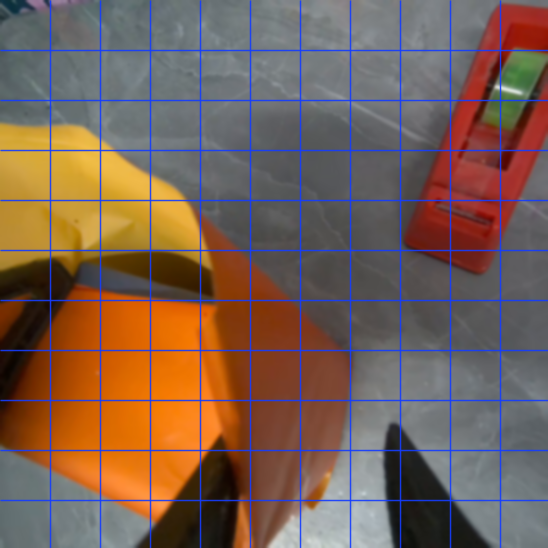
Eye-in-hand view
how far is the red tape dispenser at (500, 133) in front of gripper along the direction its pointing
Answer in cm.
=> 15 cm
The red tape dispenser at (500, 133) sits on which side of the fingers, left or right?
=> right
